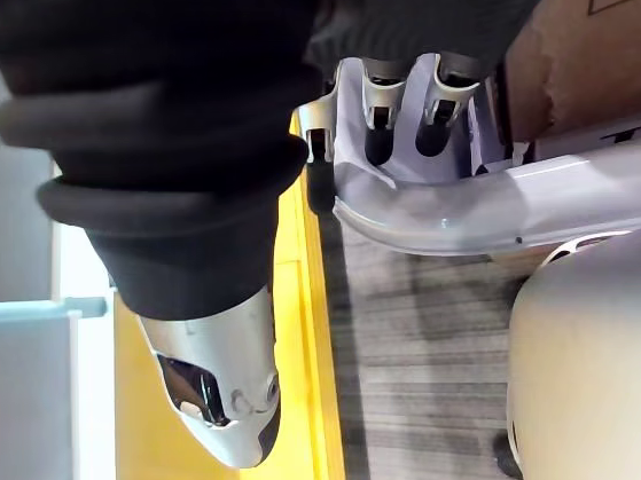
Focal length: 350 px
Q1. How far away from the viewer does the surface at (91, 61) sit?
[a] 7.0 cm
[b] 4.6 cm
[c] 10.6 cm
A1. [b] 4.6 cm

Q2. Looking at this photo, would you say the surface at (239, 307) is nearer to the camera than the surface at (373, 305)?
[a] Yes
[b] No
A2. [a] Yes

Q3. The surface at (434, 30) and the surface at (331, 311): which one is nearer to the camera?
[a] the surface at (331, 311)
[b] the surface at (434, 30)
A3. [b] the surface at (434, 30)

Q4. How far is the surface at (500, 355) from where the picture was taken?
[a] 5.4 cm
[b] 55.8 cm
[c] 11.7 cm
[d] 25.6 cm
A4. [b] 55.8 cm

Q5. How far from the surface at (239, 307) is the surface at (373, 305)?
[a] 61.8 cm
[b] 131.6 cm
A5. [a] 61.8 cm

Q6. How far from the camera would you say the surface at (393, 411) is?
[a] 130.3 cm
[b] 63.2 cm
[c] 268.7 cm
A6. [b] 63.2 cm

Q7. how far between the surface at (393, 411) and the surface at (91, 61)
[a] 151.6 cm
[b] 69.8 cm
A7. [b] 69.8 cm

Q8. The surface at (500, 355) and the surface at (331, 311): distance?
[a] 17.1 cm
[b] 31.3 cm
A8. [b] 31.3 cm

